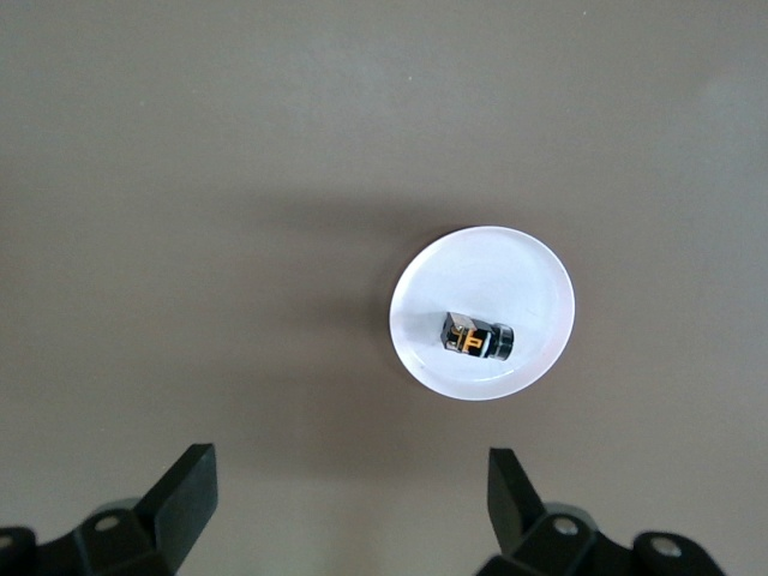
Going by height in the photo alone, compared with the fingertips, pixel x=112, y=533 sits lower.
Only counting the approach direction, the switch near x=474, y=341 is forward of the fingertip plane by 28.8 cm.
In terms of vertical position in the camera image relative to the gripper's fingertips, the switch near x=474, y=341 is further up.
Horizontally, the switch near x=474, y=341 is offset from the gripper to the right.
